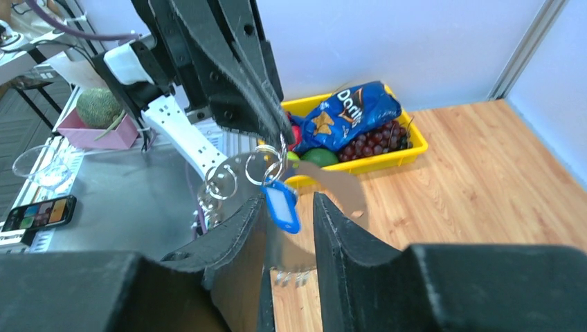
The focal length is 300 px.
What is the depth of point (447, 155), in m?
0.72
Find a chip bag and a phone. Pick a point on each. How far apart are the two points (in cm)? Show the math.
Chip bag: at (357, 110), depth ≈ 70.6 cm
Phone: at (43, 214), depth ≈ 66.5 cm
Offset across the image ≈ 75.7 cm
Depth offset = 70.6 - 66.5 = 4.1 cm
Total distance = sqrt(offset across the image^2 + depth offset^2) = sqrt(75.7^2 + 4.1^2) = 75.8 cm
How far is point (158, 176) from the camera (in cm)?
73.4
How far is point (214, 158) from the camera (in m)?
0.53
